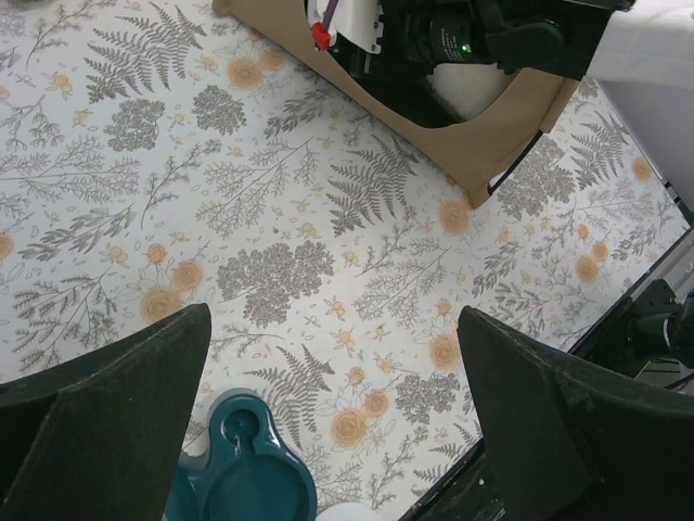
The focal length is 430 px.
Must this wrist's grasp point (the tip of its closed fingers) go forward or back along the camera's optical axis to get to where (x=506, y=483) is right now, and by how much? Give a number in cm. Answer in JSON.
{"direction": "back", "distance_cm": 4.2}

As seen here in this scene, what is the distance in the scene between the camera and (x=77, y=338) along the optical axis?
1.329 ft

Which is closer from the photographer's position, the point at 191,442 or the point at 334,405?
the point at 191,442

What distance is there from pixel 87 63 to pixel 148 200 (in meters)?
0.165

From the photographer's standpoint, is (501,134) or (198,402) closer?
(198,402)

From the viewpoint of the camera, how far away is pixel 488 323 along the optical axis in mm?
122

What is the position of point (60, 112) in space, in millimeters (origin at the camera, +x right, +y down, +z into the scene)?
(-290, -158, 437)

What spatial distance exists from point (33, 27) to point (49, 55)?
3.4cm

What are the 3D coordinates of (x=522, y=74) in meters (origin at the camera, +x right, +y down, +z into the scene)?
(0.183, -0.189, 0.420)

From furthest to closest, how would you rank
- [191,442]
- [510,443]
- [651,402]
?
1. [191,442]
2. [510,443]
3. [651,402]

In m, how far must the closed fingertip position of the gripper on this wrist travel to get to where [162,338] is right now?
0.059

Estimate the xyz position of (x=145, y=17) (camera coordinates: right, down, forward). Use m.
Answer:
(-0.221, -0.282, 0.482)

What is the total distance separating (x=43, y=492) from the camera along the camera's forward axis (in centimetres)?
6.8

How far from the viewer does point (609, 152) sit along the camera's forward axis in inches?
25.91

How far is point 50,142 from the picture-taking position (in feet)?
1.410

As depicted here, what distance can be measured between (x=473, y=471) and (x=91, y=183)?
0.532 meters

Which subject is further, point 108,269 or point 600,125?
point 600,125

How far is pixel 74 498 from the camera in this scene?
0.075 m

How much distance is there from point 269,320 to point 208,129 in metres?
0.226

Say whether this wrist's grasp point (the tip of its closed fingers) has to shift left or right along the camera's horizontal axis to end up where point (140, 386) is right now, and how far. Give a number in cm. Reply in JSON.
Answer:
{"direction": "left", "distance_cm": 4.4}

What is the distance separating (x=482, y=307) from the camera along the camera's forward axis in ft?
1.772

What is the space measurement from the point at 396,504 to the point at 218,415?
8.86 inches

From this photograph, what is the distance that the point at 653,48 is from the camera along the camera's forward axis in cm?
27.9

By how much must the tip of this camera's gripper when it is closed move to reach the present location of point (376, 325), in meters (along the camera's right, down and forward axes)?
(0.046, 0.052, 0.345)

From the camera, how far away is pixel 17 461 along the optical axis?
6.1cm

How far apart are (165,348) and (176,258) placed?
357mm

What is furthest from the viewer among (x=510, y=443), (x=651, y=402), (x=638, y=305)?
(x=638, y=305)
